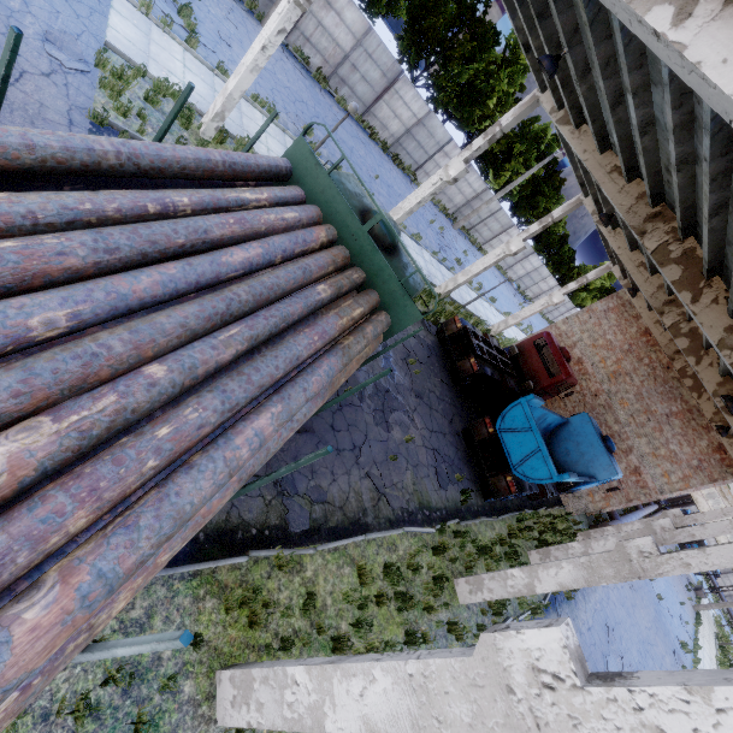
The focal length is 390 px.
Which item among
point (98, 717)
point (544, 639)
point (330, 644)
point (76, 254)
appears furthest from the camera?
point (330, 644)

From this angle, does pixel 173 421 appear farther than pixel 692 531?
No

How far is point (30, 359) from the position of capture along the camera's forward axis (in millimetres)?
2272

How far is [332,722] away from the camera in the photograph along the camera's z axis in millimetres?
3984

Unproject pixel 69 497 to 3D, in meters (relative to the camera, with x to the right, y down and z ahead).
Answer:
(-1.64, 0.72, 2.10)

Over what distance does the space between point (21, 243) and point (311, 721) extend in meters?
5.21

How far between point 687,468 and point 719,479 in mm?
1129

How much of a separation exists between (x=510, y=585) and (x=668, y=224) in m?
9.48

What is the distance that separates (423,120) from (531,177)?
48.7 feet

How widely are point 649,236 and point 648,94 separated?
3.61 metres

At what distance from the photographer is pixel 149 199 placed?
11.3ft

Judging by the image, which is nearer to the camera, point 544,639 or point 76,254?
point 76,254

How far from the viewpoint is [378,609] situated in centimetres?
805

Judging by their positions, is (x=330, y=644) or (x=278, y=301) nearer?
(x=278, y=301)

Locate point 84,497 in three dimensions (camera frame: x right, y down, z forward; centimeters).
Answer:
(-159, 74, 215)

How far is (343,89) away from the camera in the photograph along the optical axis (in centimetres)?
2310

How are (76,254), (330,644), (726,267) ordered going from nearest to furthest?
(76,254)
(330,644)
(726,267)

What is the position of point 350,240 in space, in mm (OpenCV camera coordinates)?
(-253, -1999, 6103)

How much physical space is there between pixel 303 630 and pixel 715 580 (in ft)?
258

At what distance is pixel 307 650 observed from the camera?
6482 mm

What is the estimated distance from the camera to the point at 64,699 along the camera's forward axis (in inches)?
161

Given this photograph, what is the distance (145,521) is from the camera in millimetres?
2327

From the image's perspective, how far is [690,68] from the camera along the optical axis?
10.8 feet
